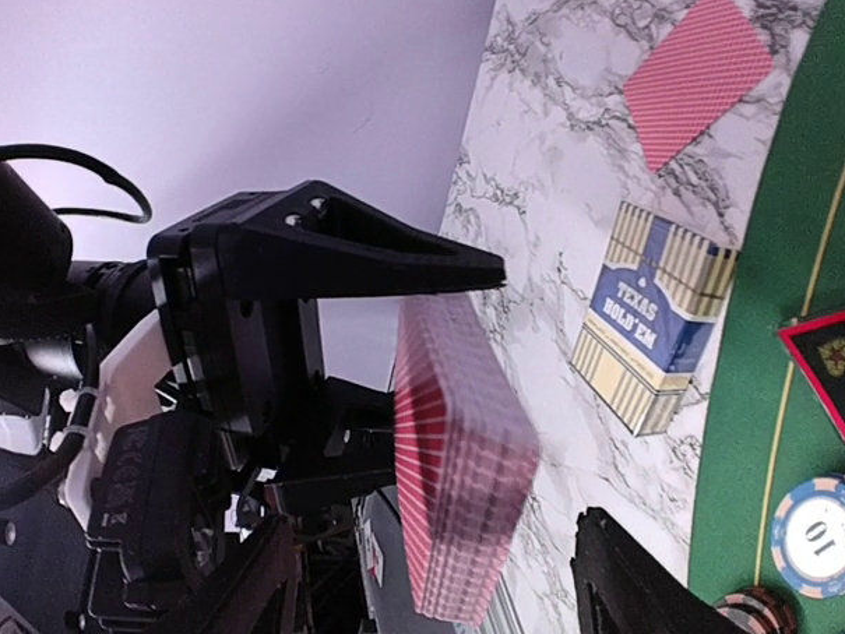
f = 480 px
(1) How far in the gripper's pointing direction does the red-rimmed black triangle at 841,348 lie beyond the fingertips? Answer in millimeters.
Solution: Approximately 30 mm
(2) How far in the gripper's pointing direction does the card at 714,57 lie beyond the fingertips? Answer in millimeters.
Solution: Approximately 143 mm
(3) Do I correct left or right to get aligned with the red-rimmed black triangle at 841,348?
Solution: Right
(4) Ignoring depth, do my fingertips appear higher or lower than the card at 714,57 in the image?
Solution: Lower
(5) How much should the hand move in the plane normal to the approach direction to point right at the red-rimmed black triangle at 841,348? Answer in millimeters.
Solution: Right: 125 mm, then up: 25 mm
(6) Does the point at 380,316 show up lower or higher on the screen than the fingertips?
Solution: Higher
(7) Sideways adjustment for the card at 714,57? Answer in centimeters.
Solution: Right: 12.9 cm
